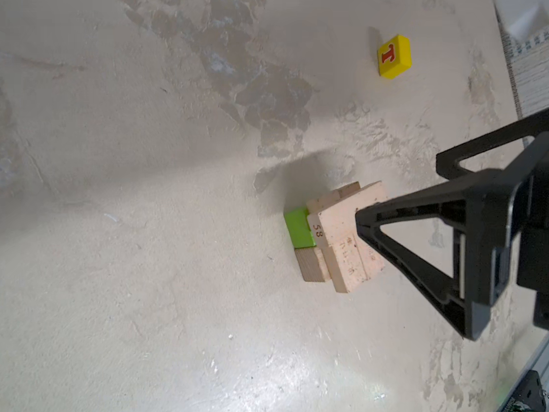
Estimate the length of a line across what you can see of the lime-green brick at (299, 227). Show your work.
True span ≈ 3.1 cm
Edges: (295, 210), (304, 248)
Span in the image = √((304 - 295)² + (248 - 210)²) = 39 px
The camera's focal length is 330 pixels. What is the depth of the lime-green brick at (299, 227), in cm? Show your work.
Depth = focal length × true span / span in the image = 330 × 3.1 / 39 = 26.2 cm
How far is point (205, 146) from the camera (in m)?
0.248
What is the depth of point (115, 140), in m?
0.215
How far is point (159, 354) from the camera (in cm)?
22.1
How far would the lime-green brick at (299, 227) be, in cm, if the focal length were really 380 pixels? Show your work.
Depth = focal length × true span / span in the image = 380 × 3.1 / 39 = 30.2 cm
